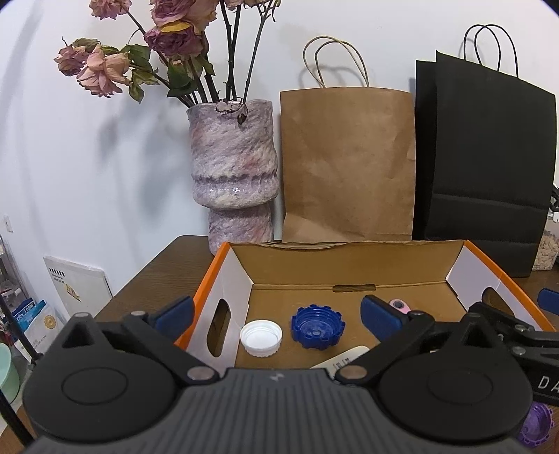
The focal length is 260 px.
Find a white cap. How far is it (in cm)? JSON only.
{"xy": [261, 337], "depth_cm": 24.5}
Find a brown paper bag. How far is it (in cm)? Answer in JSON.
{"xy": [346, 164], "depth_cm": 36.1}
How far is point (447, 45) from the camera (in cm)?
29.3
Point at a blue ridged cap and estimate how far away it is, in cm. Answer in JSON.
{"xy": [318, 327], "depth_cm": 24.9}
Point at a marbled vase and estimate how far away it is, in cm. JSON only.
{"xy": [232, 167], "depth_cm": 33.1}
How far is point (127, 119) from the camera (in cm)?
46.1
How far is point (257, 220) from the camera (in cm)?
39.8
